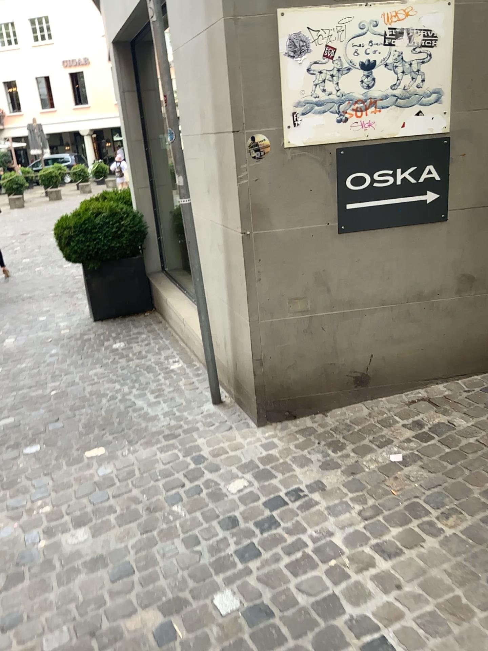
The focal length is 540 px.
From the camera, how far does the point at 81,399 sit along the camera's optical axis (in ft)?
12.1

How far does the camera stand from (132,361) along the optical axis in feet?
14.0

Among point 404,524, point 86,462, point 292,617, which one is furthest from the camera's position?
point 86,462

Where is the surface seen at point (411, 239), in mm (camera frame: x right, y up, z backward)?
(860, 404, -2754)

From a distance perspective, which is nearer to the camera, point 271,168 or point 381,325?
point 271,168

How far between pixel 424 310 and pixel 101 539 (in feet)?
6.36

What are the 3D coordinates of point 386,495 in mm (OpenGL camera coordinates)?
(589, -729, -2221)

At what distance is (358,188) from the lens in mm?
2629

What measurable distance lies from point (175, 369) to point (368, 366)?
1.59m

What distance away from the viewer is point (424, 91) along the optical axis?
8.27 ft

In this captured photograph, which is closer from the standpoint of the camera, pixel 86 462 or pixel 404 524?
pixel 404 524

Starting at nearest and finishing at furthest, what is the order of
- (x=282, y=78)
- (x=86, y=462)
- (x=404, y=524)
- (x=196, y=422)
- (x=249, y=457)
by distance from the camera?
(x=404, y=524) < (x=282, y=78) < (x=249, y=457) < (x=86, y=462) < (x=196, y=422)

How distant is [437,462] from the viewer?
2.37 m

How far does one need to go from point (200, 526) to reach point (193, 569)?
237mm

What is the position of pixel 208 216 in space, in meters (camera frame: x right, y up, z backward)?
(-0.19, 0.57, -3.01)

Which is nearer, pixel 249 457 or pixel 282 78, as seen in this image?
pixel 282 78

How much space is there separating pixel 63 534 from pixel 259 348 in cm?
126

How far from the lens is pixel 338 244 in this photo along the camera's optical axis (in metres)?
2.71

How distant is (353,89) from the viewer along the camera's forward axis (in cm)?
248

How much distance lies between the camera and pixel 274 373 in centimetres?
290

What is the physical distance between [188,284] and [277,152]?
6.61 ft

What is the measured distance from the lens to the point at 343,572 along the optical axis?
1874 millimetres

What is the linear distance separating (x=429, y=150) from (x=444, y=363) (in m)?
1.16
